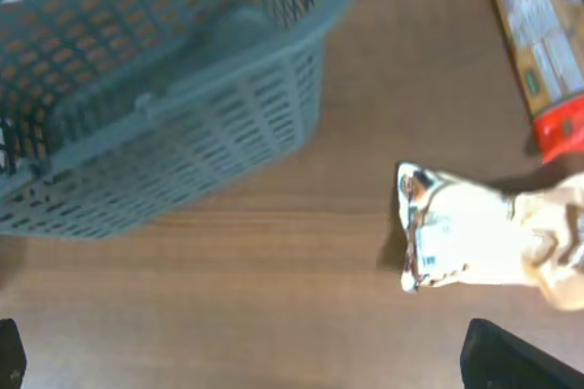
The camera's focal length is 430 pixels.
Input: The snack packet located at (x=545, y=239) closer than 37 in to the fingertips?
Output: Yep
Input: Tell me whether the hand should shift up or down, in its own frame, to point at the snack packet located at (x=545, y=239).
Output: Down
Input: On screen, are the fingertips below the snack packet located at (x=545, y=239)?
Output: Yep
